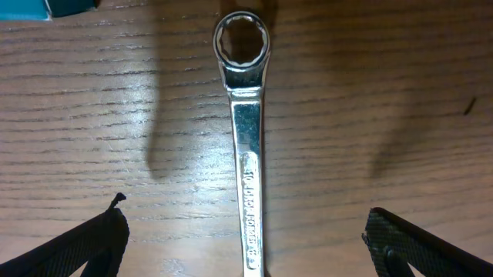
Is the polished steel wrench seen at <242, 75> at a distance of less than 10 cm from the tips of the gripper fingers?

Yes

